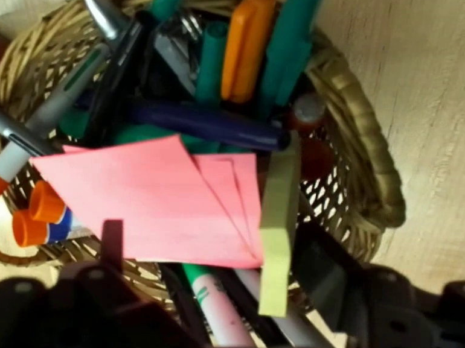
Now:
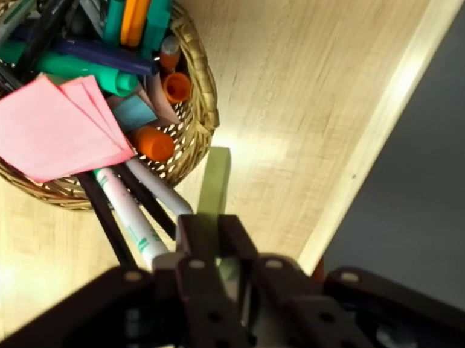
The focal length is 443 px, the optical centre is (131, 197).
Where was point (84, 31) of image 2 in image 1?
[167, 89]
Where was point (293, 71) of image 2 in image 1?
out of view
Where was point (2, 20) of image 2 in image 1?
[62, 86]
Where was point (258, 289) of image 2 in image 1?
on the gripper
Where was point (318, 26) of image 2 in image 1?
out of view
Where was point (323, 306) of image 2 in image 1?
on the gripper
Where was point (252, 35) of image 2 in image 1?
[415, 65]
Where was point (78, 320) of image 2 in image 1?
on the gripper
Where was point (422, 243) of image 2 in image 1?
out of view
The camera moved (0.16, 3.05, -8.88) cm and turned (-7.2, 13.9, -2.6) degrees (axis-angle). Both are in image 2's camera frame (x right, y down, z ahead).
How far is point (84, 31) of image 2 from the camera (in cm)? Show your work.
In image 1: (167, 89)
Lens distortion: small
Without the rotation = (167, 89) rotated by (7.2, -13.9, 2.6) degrees = (64, 26)
Disparity in x = 64 - 84 = -20 px
Pixels from centre = 64 - 131 = -67 px
Depth = (focal length * move right - pixels from centre * move ahead) / disparity = (443 * 0.16 - (-67) * (-8.88)) / (-20) = (70.88 - 594.96) / (-20) = -524.08 / (-20) = 26.2 cm
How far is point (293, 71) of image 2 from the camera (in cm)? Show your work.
In image 1: out of view, so can't triangulate
Depth ~ 35.9 cm
